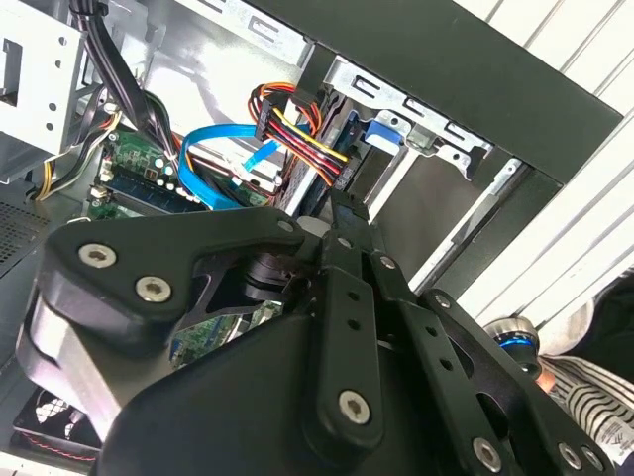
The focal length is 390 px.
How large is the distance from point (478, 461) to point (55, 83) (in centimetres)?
20.5

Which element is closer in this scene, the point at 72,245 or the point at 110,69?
the point at 72,245

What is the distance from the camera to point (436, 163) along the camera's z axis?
300mm

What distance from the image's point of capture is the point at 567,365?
29.32 inches

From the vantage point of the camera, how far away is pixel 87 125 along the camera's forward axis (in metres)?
0.261

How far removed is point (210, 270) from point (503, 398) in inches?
3.06

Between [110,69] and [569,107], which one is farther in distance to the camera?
[110,69]

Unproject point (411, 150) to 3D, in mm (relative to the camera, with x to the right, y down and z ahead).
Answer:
(47, -42, 193)

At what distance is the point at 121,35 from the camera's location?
25.2 cm

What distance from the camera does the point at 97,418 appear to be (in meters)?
0.065

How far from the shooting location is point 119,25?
0.818 feet

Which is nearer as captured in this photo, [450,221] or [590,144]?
[590,144]

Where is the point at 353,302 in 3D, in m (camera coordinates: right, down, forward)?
(0.009, 0.015, 0.089)

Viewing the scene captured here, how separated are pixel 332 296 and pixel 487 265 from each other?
0.147 meters

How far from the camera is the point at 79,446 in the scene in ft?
1.086

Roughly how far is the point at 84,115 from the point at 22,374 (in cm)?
26.6

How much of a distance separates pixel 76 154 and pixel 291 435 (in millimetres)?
372

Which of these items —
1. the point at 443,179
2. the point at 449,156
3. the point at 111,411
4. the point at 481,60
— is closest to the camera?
the point at 111,411

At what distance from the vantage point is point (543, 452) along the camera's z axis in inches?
3.07

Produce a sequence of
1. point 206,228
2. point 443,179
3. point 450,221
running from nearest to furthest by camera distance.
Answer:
point 206,228, point 450,221, point 443,179

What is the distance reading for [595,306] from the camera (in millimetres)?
708

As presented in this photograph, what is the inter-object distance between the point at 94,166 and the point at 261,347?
1.146 feet

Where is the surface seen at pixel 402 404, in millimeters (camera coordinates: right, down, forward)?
(17, 33, 78)
